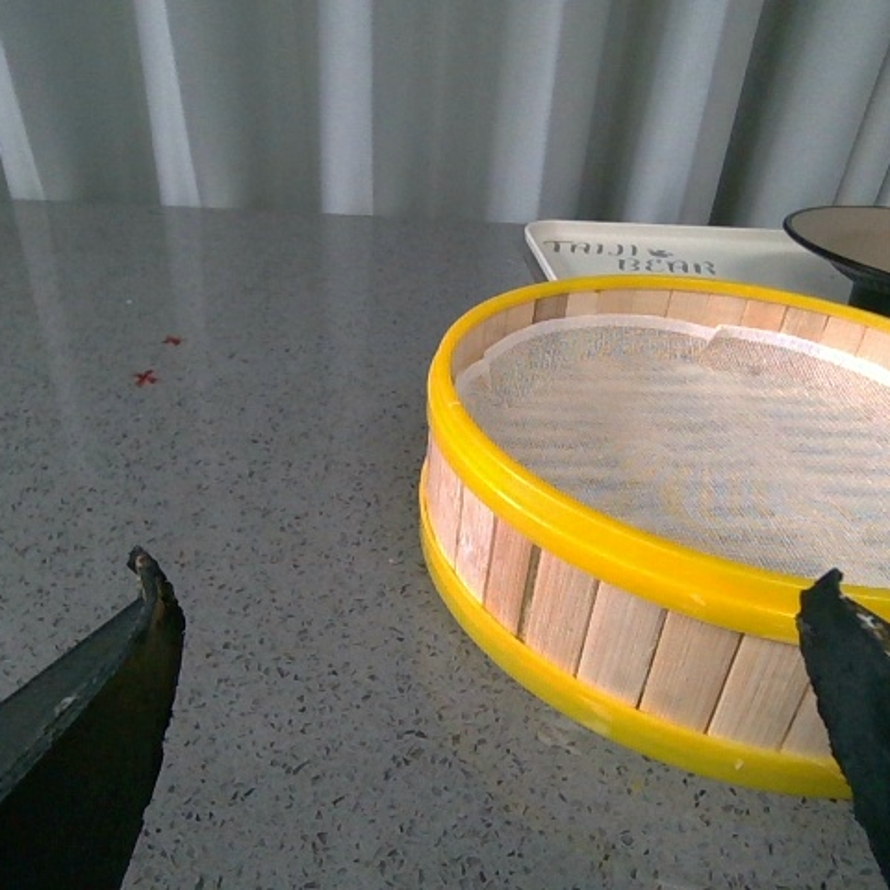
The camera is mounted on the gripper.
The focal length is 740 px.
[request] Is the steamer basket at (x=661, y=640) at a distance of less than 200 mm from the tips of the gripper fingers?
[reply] Yes
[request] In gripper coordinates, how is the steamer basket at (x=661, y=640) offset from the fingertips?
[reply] Right: 52 mm, down: 64 mm and forward: 61 mm
